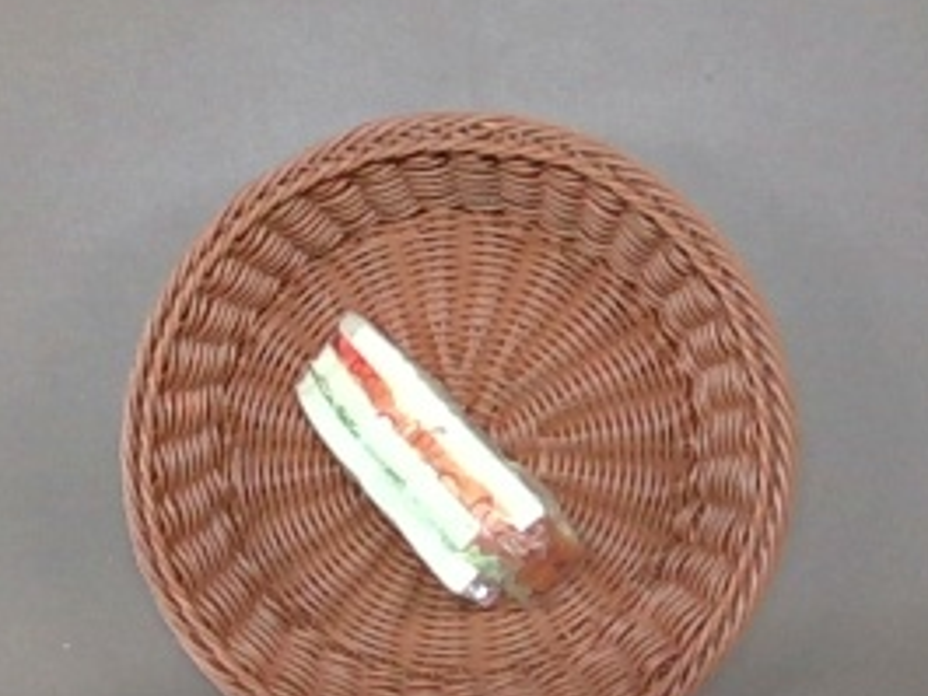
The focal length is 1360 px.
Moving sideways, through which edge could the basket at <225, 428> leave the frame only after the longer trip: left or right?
right
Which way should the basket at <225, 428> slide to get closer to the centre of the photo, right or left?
right
